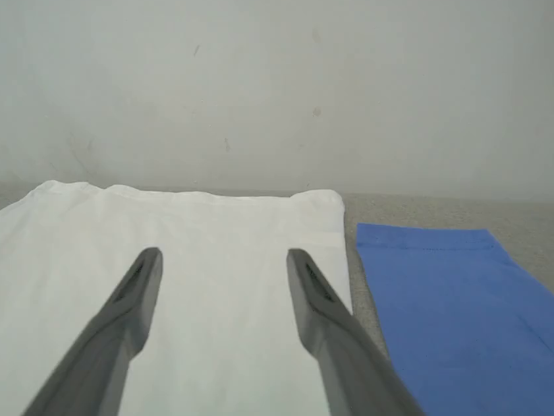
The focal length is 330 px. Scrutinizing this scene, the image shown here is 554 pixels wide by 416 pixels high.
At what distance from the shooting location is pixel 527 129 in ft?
1.476

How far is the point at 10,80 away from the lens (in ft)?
1.401

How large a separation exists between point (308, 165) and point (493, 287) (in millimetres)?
302

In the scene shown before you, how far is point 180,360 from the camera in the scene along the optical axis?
0.175 metres

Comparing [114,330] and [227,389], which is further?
[227,389]

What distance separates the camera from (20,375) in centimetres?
15.9

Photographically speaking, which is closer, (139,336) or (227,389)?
(139,336)

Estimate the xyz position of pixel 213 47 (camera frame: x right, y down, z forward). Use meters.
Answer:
(-0.080, -0.200, 0.399)

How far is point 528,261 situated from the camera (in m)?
0.270

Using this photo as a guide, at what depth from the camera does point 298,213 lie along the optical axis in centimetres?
31.0

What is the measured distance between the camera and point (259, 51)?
402 mm

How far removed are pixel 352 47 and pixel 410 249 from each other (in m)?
0.256

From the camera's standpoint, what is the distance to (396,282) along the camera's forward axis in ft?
0.777

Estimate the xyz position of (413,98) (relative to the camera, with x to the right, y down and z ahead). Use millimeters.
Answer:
(166, -135, 432)

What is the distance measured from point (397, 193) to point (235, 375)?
0.412m

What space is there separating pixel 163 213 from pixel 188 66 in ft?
0.726

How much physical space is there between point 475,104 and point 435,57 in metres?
0.081

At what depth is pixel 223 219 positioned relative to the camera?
29.9cm

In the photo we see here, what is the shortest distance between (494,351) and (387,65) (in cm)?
32.9

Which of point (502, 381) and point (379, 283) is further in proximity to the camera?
point (379, 283)

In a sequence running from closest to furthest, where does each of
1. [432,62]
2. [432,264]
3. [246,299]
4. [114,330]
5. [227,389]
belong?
1. [114,330]
2. [227,389]
3. [246,299]
4. [432,264]
5. [432,62]

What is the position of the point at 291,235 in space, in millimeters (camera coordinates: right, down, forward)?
(11, 24, 279)

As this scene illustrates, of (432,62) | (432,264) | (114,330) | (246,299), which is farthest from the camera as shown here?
(432,62)
